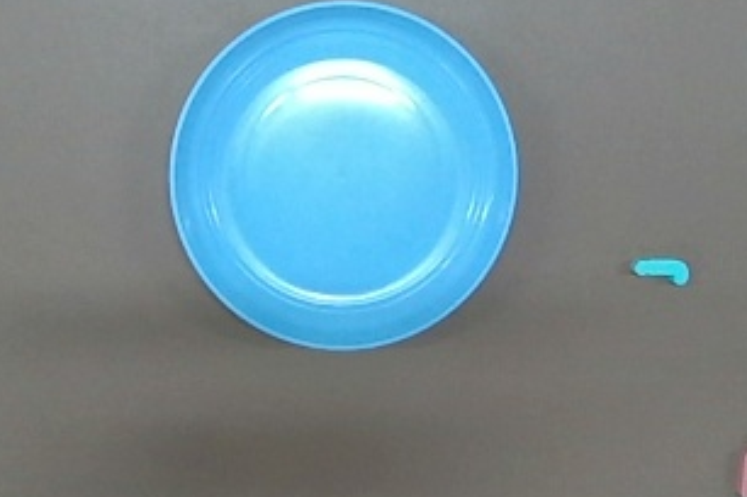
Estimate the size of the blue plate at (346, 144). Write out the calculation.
Actual size ~ 19.7 cm
Edge pixels: (344, 1), (344, 349)
Size in pixels = 349 - 1 = 348 px
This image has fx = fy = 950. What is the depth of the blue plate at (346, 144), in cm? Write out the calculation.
Distance from the camera = focal length * actual size / size in pixels = 950 * 19.7 / 348 = 53.8 cm
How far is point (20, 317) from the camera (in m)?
0.571
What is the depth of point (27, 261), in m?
0.565
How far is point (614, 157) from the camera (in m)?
0.558
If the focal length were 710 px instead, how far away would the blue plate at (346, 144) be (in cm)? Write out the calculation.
Distance from the camera = focal length * actual size / size in pixels = 710 * 19.7 / 348 = 40.2 cm
